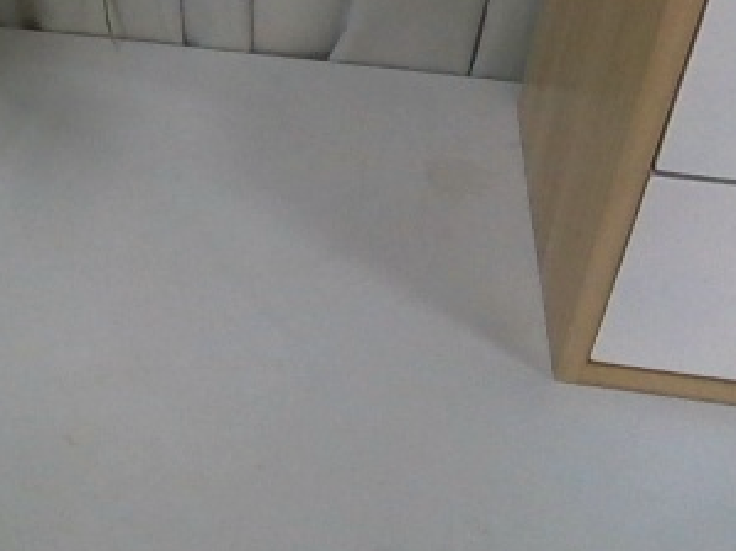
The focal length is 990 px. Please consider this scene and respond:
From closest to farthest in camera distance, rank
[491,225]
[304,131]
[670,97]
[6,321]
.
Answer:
[670,97], [6,321], [491,225], [304,131]

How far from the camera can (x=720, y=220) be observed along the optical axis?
0.397m

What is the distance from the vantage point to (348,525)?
15.33 inches

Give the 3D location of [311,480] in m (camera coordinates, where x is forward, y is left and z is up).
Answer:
(0.404, 0.024, -0.082)

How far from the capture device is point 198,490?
391 mm

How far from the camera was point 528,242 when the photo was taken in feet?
1.805

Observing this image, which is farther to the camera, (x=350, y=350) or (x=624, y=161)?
(x=350, y=350)

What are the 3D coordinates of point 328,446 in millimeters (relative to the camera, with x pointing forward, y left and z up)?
(419, 17, -71)

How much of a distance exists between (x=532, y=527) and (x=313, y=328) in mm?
136

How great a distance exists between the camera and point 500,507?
0.406 m

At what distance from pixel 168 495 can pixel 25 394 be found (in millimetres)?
82

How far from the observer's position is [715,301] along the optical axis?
42.4cm

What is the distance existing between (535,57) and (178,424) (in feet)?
1.096

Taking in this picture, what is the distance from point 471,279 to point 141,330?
171 millimetres

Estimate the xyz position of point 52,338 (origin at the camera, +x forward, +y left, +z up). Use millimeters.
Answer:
(445, 145, -29)

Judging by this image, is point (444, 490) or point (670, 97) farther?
point (444, 490)

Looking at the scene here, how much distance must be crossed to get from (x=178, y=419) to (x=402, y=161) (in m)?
0.247

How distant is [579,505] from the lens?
16.20 inches

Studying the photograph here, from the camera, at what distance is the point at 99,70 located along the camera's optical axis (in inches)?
25.49

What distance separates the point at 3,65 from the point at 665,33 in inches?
17.98

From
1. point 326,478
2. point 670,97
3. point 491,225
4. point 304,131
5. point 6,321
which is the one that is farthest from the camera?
point 304,131

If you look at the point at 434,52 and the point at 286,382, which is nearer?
the point at 286,382

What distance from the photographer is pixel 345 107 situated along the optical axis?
64.7 centimetres
